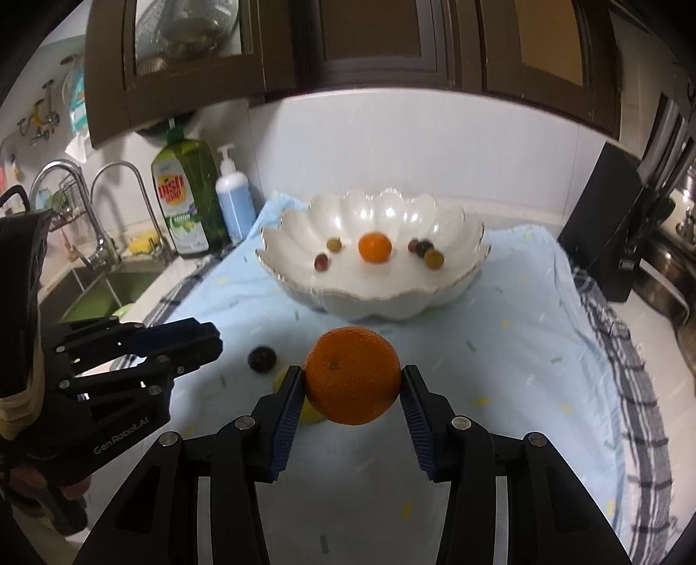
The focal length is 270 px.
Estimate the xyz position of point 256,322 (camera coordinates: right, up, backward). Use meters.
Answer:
(-0.105, -0.045, -0.294)

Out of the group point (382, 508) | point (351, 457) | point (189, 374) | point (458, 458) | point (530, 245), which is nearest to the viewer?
point (458, 458)

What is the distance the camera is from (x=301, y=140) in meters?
0.411

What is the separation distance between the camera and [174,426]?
0.186 m

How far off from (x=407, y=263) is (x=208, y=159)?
0.375 m

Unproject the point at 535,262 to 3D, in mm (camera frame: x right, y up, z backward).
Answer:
(287, 35, -340)

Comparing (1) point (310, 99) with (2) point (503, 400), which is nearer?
(2) point (503, 400)

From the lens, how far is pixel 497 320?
0.268 m

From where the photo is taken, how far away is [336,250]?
392 mm

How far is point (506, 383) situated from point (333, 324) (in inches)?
7.32

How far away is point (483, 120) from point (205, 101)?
1.379 ft

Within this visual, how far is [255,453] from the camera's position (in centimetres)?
6.2

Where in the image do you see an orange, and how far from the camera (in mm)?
(352, 375), 102 mm

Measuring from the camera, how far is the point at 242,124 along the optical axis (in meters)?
0.398

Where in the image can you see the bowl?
[370,296]

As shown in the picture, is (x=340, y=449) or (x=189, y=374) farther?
(x=189, y=374)

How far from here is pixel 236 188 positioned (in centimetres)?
40.9

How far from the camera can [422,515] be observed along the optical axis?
12.5 cm

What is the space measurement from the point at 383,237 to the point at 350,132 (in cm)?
19.5
